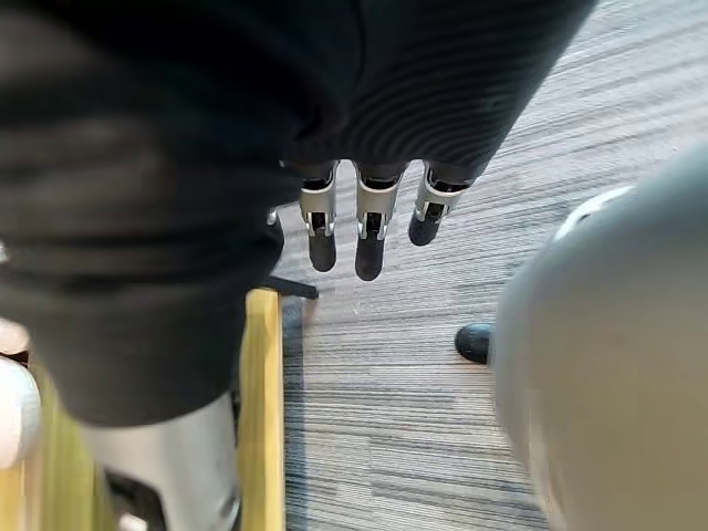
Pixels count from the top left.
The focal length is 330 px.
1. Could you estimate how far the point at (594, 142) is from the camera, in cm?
About 49.9 centimeters.
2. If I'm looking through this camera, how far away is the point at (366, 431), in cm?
About 62.0 centimeters.
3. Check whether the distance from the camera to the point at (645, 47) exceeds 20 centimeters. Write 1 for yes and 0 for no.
1
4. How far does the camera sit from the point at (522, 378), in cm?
About 11.7 centimeters.
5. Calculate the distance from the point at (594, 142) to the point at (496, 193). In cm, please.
About 14.9 centimeters.
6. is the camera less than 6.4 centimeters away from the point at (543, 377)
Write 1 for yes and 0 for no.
0
